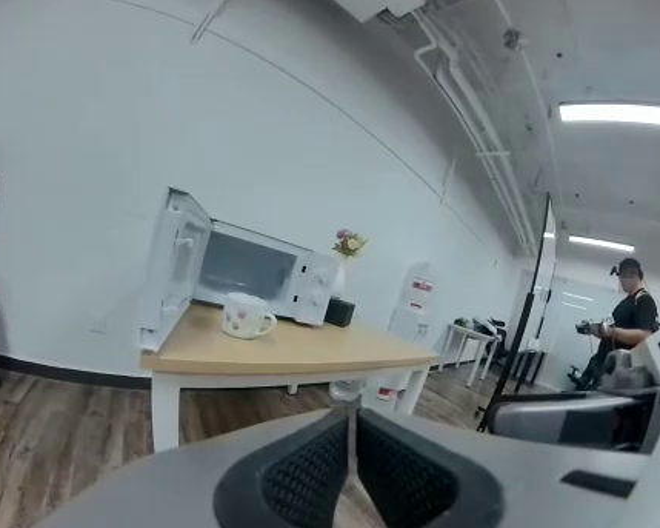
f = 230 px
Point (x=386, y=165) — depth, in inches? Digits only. 79.4
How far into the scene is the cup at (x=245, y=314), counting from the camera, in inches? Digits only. 19.8
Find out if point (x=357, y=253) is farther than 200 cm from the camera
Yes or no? No.
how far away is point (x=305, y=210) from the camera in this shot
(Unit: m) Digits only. 1.617
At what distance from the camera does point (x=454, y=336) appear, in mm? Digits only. 3182
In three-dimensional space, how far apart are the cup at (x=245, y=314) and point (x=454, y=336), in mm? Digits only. 3562
